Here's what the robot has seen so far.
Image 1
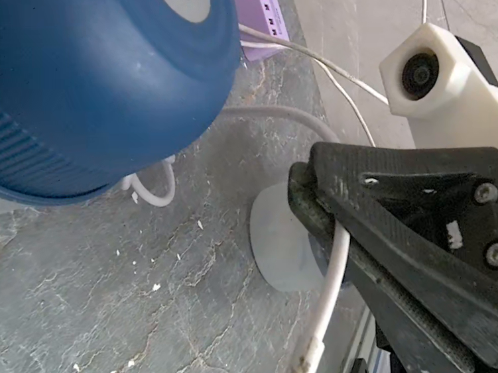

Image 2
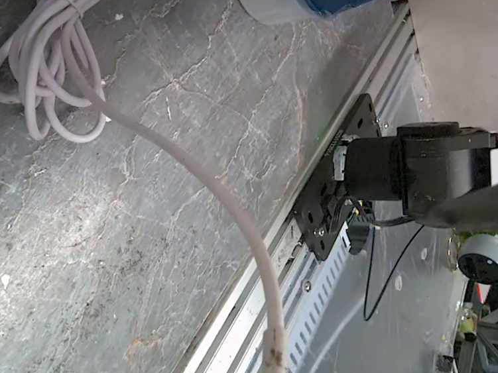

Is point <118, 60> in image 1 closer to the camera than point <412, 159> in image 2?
Yes
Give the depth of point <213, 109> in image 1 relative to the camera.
119 millimeters
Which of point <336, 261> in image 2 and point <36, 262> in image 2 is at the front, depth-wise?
Point <36, 262> in image 2
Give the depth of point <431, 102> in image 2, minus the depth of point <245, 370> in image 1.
428 millimeters
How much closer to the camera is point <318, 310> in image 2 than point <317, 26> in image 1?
215 millimeters
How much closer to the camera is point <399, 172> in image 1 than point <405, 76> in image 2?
496 millimeters
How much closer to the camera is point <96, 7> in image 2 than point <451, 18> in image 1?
324 millimeters
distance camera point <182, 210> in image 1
279 millimeters
